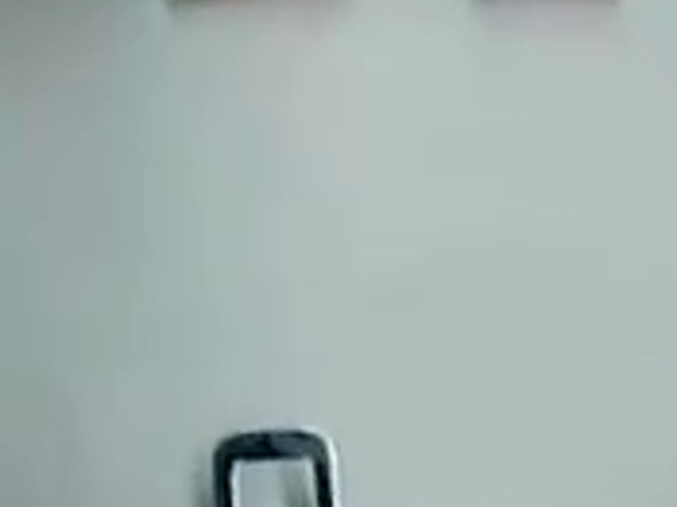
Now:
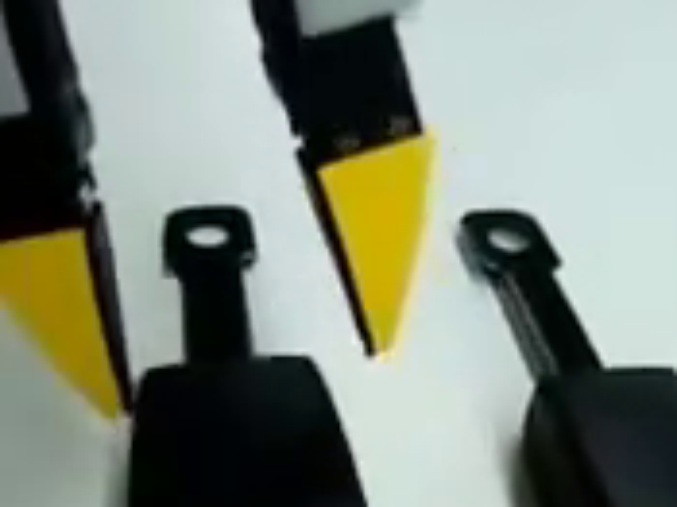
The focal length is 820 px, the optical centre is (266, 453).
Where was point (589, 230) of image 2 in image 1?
out of view
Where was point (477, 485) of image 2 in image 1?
out of view
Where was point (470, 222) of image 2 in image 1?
out of view
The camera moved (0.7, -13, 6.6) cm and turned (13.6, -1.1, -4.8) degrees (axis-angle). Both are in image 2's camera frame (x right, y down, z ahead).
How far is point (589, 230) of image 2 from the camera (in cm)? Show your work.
Match in image 1: out of view, so can't triangulate
Depth ≈ 26.5 cm
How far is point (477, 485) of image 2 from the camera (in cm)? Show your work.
Match in image 1: out of view, so can't triangulate
Depth ≈ 20.3 cm
